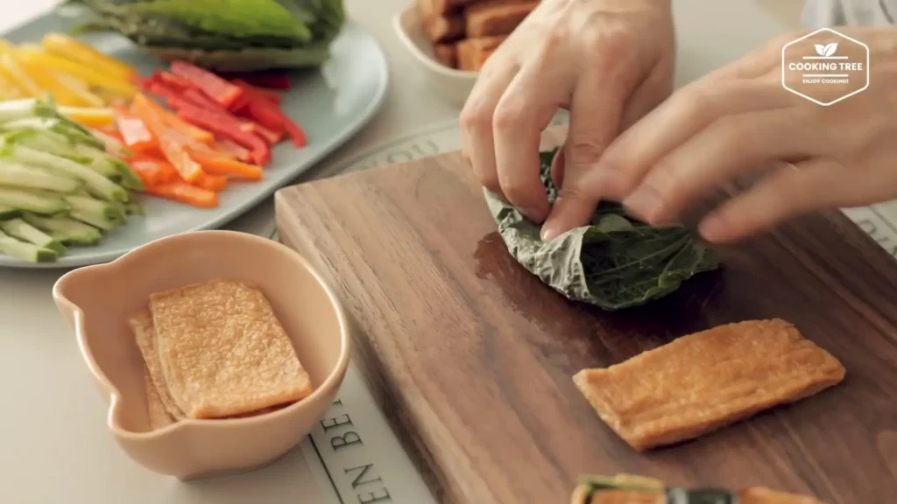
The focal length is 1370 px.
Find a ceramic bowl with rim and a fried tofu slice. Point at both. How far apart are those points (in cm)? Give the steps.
Ceramic bowl with rim: at (125, 365), depth ~ 52.5 cm
Fried tofu slice: at (708, 381), depth ~ 51.4 cm
Offset across the image ~ 22.0 cm
Depth offset = 52.5 - 51.4 = 1.1 cm
Total distance = sqrt(offset across the image**2 + depth offset**2) = sqrt(22.0**2 + 1.1**2) = 22.0 cm
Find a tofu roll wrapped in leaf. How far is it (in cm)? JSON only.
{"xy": [673, 494], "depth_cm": 45.8}
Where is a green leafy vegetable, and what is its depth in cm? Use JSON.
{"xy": [603, 254], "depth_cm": 56.9}
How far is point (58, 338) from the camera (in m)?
0.576
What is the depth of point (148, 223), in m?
0.633
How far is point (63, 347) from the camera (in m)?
0.572
